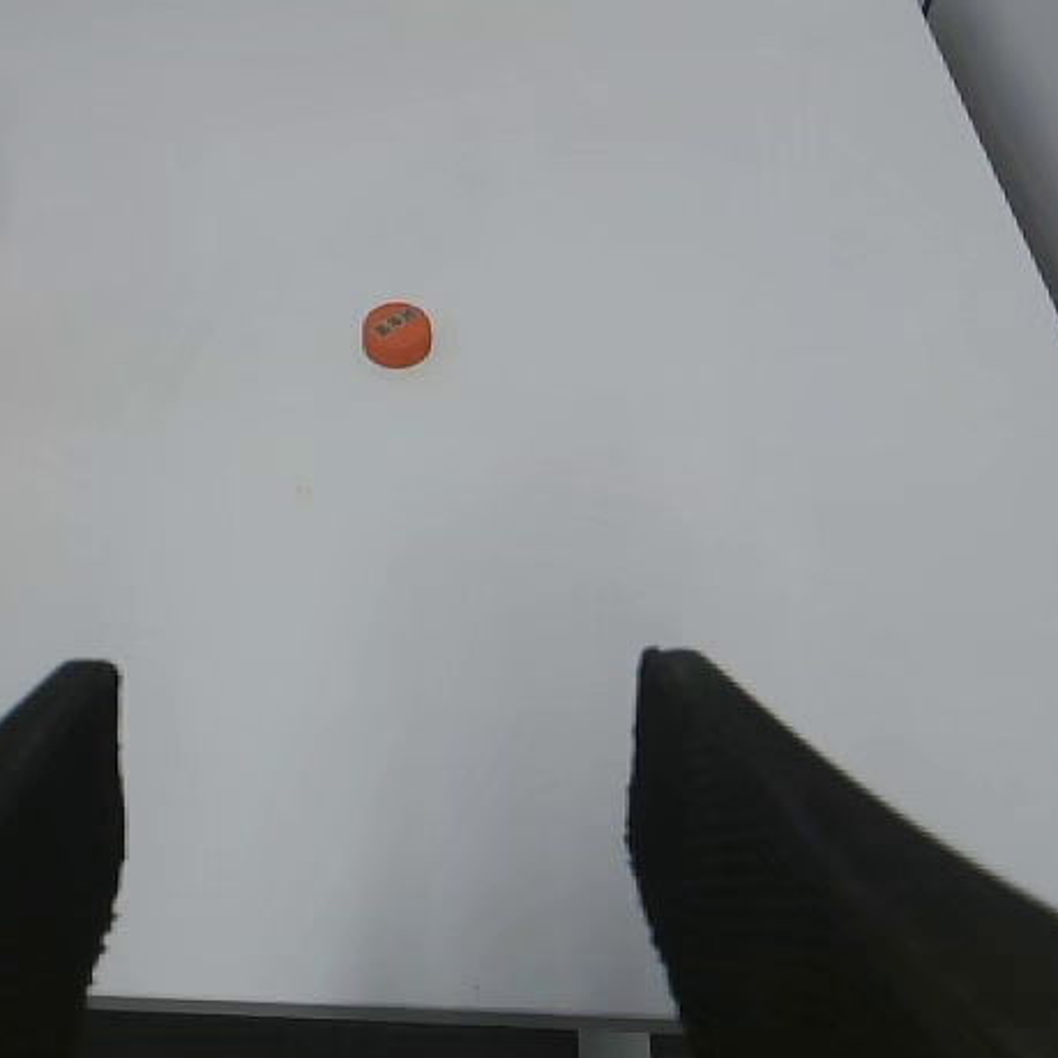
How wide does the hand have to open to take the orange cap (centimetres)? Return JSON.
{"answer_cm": 2.8}

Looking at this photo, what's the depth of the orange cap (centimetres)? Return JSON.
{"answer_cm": 46.0}

